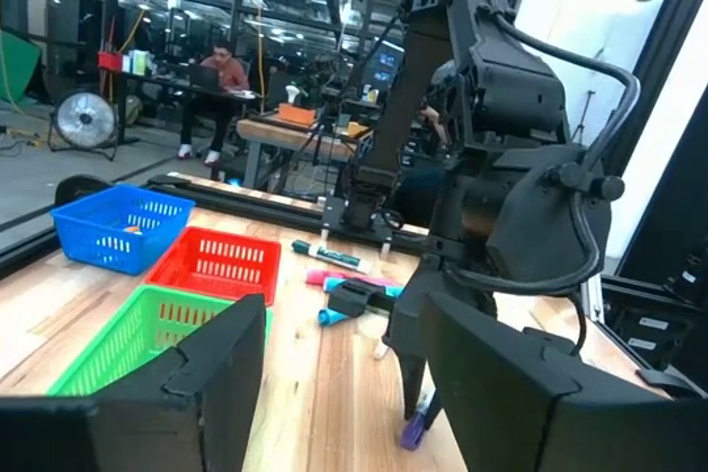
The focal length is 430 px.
Before the grasp: does the fan at (83, 122) fit within a 0.26 metres grip aperture? Answer yes or no. -> No
Say how far the pink marker at (315, 275) is from the fan at (83, 122). Roughly is fine. -> About 3.7 metres
So how far away from us is the pink marker at (315, 275) in this picture? Roughly is fine. -> About 0.6 metres
